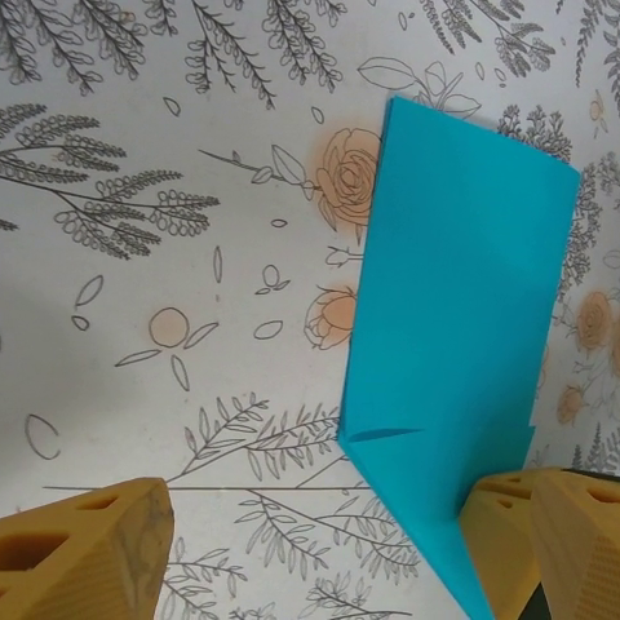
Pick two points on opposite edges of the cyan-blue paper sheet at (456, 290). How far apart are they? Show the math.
Physical span ≈ 14.1 cm
Edge pixels: (410, 536), (486, 130)
Span in the image = √((486 - 410)² + (536 - 130)²) = 413 px
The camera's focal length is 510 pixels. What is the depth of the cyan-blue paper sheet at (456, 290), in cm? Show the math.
Distance from the camera = focal length × physical span / span in the image = 510 × 14.1 / 413 = 17.4 cm
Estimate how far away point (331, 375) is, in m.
0.147
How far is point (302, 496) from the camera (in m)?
0.148
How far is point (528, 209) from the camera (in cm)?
18.6
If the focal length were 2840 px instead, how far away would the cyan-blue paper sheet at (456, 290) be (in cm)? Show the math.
Distance from the camera = focal length × physical span / span in the image = 2840 × 14.1 / 413 = 97.0 cm
